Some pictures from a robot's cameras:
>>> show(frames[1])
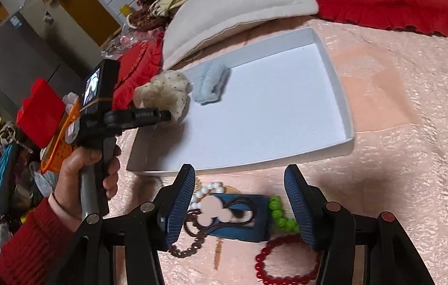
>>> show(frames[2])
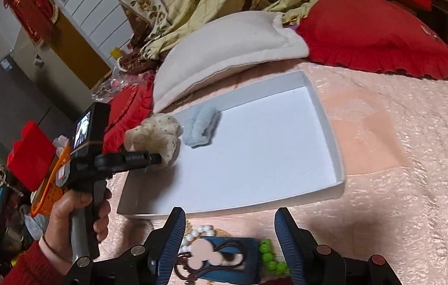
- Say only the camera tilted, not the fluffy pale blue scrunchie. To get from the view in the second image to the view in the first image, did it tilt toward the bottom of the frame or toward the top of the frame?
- toward the bottom of the frame
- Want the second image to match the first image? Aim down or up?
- down
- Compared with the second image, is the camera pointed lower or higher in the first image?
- lower
